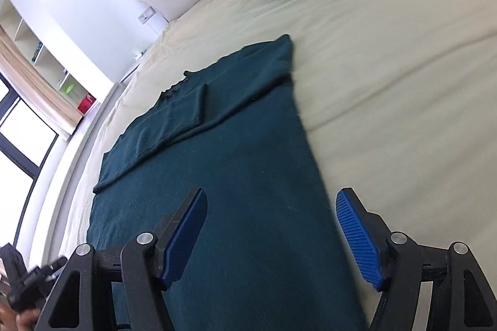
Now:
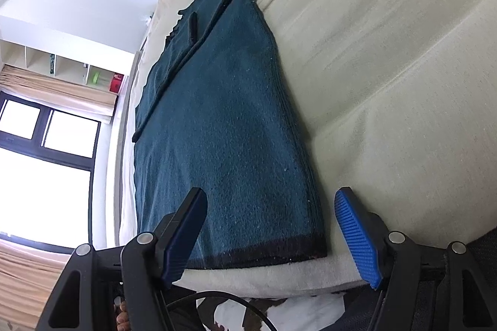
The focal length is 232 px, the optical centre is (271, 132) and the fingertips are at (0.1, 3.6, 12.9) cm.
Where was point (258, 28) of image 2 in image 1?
[302, 155]
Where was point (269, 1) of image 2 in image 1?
[319, 123]
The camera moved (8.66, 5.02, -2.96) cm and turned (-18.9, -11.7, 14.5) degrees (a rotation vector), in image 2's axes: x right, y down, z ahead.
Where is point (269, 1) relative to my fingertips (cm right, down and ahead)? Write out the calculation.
In image 1: (319, 123)
Lens distortion: significant, but it mostly cancels in the depth
Corrected for the turn = (319, 123) rotated by (18.9, 11.7, -14.5) degrees = (363, 19)
Disparity in x = 363 − 269 = 94 px
Pixels from centre = 363 − 271 = 92 px
Depth = (focal length × move right − pixels from centre × move ahead) ÷ disparity = (232 × 8.66 − 92 × (-2.96)) ÷ 94 = (2009.12 − (-272.32)) ÷ 94 = 2281.44 ÷ 94 = 24.3 cm
Right of the camera ≈ -0.2 cm
Down from the camera ≈ -15.4 cm
Offset = (right, down, depth) − fingertips = (-0.2, -15.4, 24.3) − (0.1, 3.6, 12.9) = (-0.3, -19.0, 11.4) cm
Between the fingers? no
